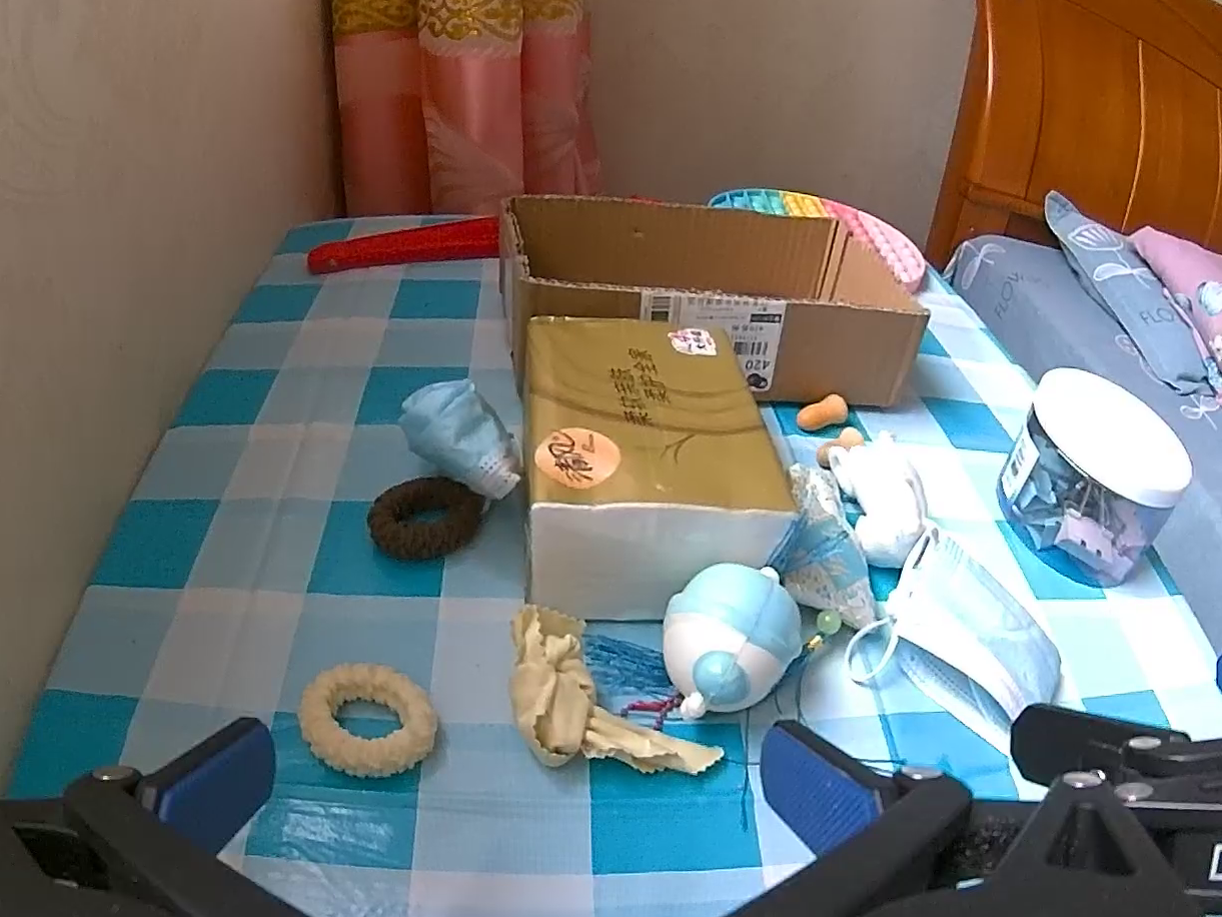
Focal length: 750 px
If I tell a helper to swap the white plush toy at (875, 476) with the jar, in which direction would they carry the jar across the image, left or right?

left

If a scanner moves across this frame right to left, which of the blue mask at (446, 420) or the jar gets scanned earlier?

the jar

If the photo is rotated 180 degrees, on which side of the blue mask does the white plush toy appear, right or left?

left

